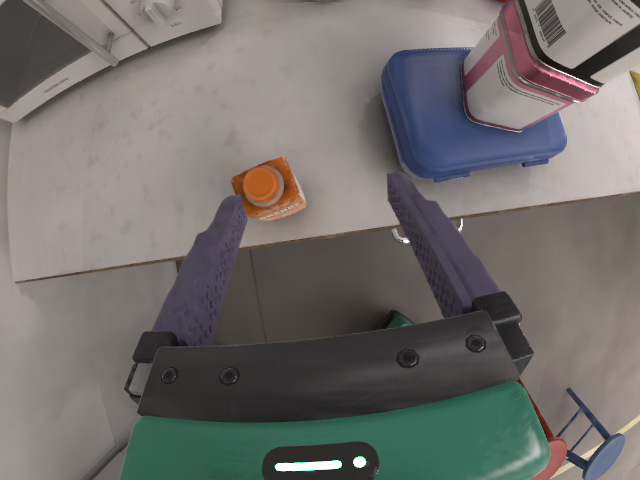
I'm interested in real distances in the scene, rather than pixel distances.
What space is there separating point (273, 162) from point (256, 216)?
0.05m

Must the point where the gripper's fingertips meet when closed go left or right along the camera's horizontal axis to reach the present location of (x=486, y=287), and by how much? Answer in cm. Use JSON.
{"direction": "right", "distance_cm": 5.2}

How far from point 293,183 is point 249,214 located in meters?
0.04

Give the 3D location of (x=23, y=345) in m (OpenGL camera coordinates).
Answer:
(-0.620, -0.220, -0.386)

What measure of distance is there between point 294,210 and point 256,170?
0.09 meters

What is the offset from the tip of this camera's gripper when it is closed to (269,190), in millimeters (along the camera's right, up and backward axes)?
(-34, 11, -48)

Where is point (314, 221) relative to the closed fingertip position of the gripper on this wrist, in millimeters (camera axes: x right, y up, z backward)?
(-3, -4, -168)

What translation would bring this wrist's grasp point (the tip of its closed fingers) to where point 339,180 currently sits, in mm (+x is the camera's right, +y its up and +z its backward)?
(24, 42, -166)

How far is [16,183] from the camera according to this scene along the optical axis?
0.35 metres

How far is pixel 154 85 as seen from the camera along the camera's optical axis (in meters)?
0.34

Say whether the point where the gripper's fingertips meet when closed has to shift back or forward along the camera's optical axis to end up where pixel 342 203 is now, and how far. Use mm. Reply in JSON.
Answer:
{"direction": "forward", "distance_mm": 167}

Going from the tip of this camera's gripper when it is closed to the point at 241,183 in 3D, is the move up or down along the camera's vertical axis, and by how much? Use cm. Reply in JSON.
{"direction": "up", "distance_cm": 2.0}

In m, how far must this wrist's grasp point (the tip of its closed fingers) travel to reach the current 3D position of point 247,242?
0.19

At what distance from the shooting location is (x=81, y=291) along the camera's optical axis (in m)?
0.61

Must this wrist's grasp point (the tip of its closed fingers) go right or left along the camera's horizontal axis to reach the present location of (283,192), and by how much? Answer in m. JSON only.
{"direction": "left", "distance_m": 0.025}

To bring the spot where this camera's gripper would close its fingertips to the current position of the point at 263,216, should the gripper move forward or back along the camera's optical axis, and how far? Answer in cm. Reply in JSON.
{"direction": "forward", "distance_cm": 9.1}

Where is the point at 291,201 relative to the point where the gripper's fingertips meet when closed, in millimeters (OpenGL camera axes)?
(-20, 6, -72)

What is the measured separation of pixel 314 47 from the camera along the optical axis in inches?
12.97

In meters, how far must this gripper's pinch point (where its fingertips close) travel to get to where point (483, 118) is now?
0.19

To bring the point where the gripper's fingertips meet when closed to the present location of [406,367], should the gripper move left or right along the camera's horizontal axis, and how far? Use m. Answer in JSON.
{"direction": "right", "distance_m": 0.020}
